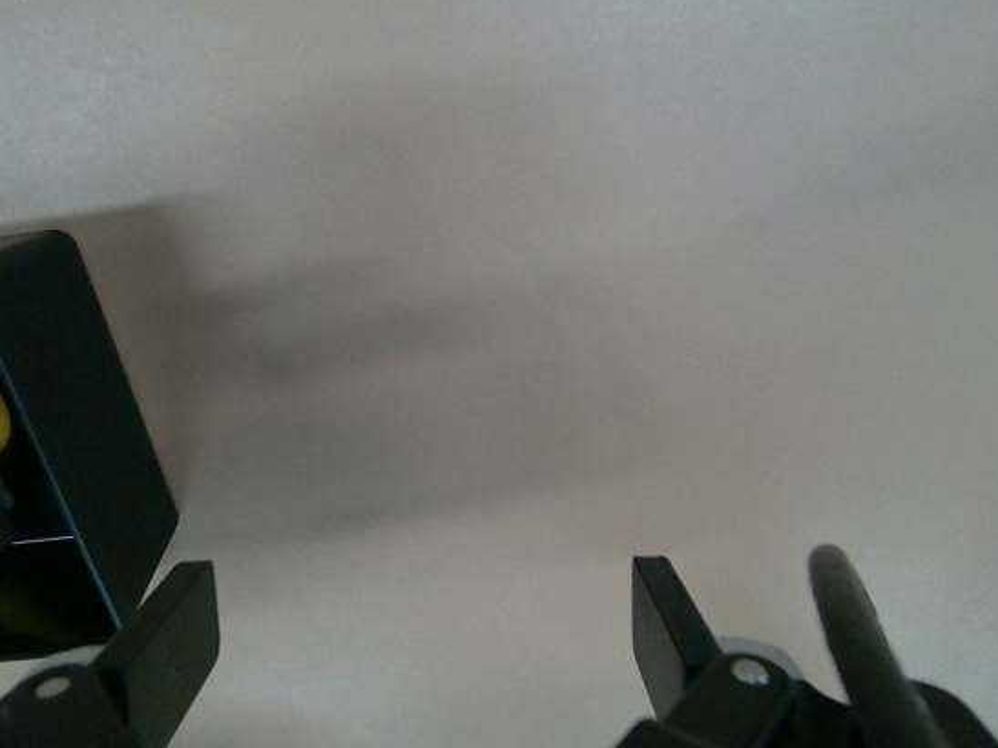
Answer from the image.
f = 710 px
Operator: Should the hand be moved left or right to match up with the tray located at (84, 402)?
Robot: Left
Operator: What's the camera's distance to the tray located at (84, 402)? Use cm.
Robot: 39.6 cm
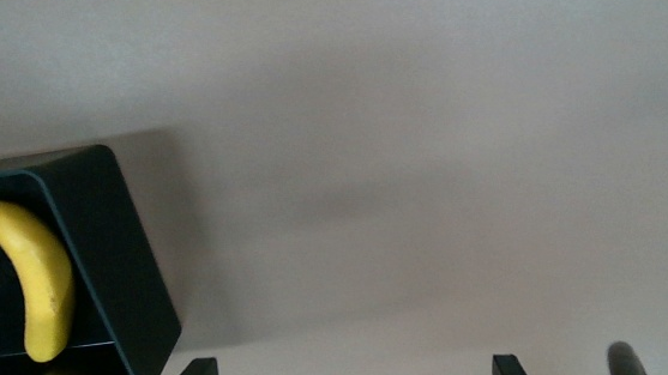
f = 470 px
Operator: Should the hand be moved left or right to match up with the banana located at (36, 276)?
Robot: Left
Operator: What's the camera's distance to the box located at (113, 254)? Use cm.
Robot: 39.7 cm
